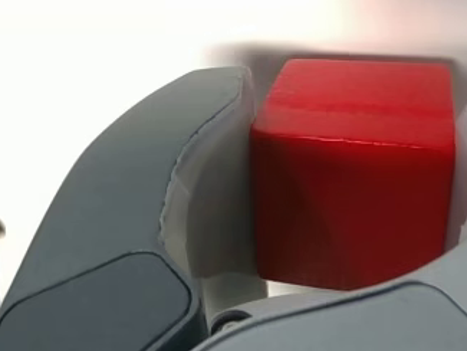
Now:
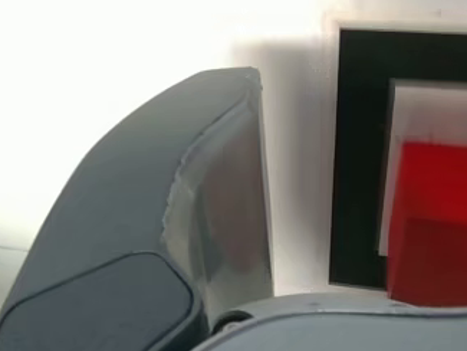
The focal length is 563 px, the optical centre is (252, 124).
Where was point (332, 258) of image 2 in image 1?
out of view
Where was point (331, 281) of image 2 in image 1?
out of view
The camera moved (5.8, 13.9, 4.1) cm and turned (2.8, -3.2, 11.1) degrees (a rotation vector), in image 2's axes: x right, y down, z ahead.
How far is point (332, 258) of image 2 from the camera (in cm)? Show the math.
In image 1: out of view, so can't triangulate
Depth by eye ≈ 21.5 cm
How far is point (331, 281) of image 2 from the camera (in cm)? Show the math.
In image 1: out of view, so can't triangulate
Depth by eye ≈ 22.1 cm
